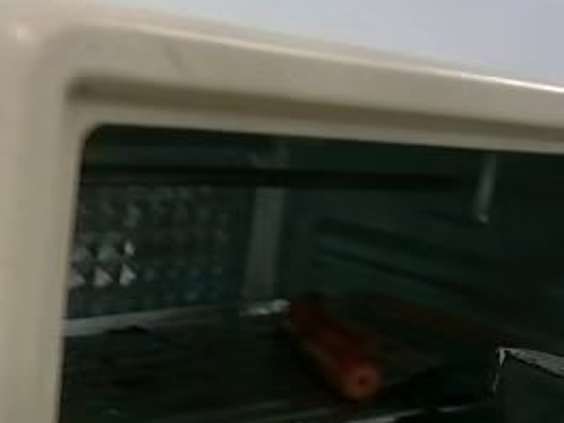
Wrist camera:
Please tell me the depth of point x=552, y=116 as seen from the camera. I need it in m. Point x=552, y=116 is at a depth of 0.212 m.
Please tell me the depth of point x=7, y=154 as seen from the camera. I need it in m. Point x=7, y=154 is at a depth of 0.132 m.
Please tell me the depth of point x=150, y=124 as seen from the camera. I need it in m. Point x=150, y=124 is at a depth of 0.147 m.
